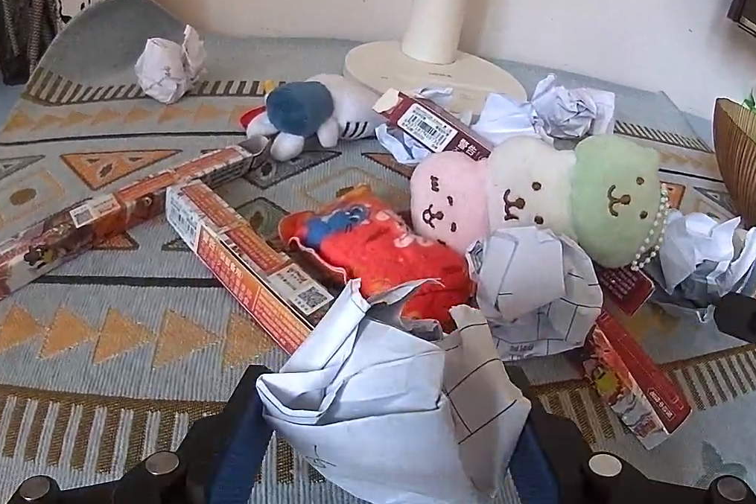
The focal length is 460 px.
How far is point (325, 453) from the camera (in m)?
0.095
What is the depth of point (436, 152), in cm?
20.4
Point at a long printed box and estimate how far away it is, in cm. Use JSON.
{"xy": [280, 295], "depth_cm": 16.6}
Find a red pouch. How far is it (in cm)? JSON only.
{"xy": [354, 238], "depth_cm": 18.9}
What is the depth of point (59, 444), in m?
0.123
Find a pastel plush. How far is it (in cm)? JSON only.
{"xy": [619, 201], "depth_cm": 15.8}
